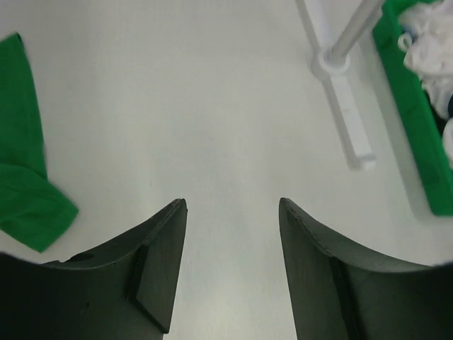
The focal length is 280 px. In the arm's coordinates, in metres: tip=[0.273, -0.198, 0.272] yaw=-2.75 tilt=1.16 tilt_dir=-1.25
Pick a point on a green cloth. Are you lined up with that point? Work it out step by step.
Green cloth: at (37, 214)
Spot straight below the gripper: (209, 234)
Error right in the image ≈ -0.226 m
Error up in the image ≈ 0.022 m
Image right, in the arm's axes = (cos(yaw), sin(yaw)) = (cos(-2.75), sin(-2.75)) = (-0.924, -0.382)
Image up, in the arm's axes = (-sin(yaw), cos(yaw)) = (0.382, -0.924)
Move = error right · image right + error up · image up = -0.226 · (-0.924, -0.382) + 0.022 · (0.382, -0.924) = (0.217, 0.066) m
New position = tip + move = (0.273, -0.198) + (0.217, 0.066) = (0.490, -0.132) m
Distance to move = √(0.217² + 0.066²) = 0.227 m
Lined up (within 0.02 m)? 0.227 ≥ 0.02, so no
